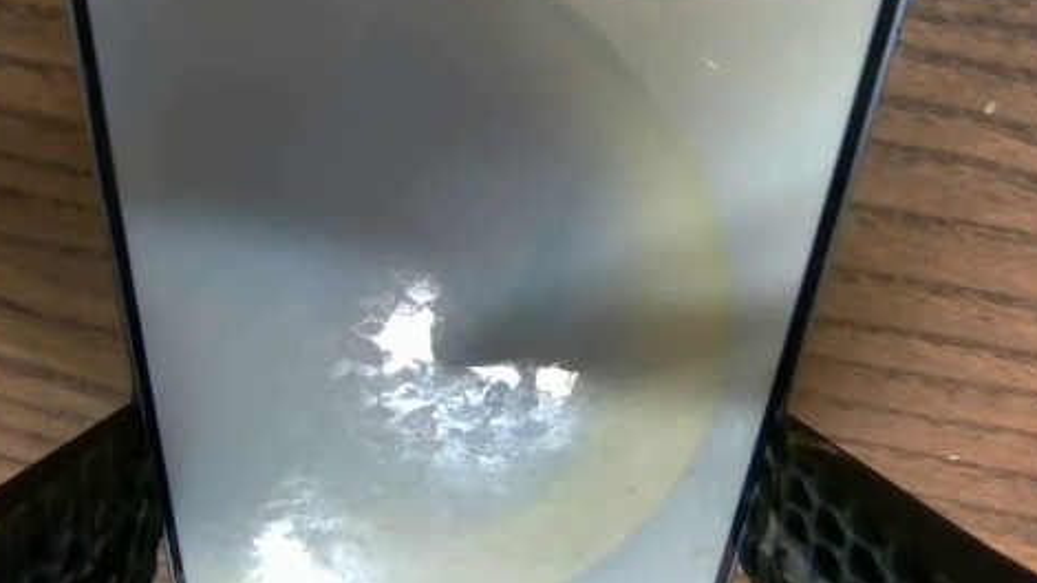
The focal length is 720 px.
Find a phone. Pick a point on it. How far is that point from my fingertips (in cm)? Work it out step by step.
Where the fingertips would meet: pixel (460, 445), depth ≈ 9.5 cm
Phone: pixel (488, 23), depth ≈ 6.8 cm
Forward = object depth - fingertip depth = 6.8 - 9.5 = -2.7 cm
Right of the fingertips ≈ 0.3 cm
Down from the fingertips ≈ -5.0 cm
Distance = √(forward² + right² + down²) = √((-2.7)² + 0.3² + (-5.0)²) = 5.7 cm
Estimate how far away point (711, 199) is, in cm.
7.5
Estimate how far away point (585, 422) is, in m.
0.085
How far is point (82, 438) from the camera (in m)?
0.078
